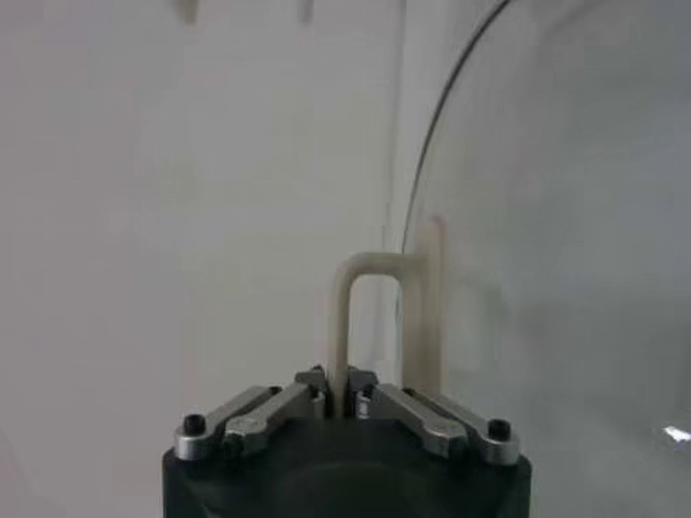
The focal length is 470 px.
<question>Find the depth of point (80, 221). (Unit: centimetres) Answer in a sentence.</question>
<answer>The z-distance from the camera to point (80, 221) is 53.2 centimeters.</answer>
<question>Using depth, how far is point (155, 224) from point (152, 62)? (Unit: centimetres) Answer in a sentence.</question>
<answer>The distance of point (155, 224) from point (152, 62) is about 18.7 centimeters.</answer>
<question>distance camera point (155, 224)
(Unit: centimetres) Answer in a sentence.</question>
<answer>Point (155, 224) lies at roughly 53.7 centimeters from the camera.</answer>
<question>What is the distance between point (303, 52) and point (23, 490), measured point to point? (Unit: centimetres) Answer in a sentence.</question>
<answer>The distance of point (303, 52) from point (23, 490) is about 63.9 centimeters.</answer>
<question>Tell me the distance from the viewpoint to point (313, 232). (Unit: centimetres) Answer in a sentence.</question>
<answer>Point (313, 232) has a depth from the camera of 55.0 centimeters.</answer>
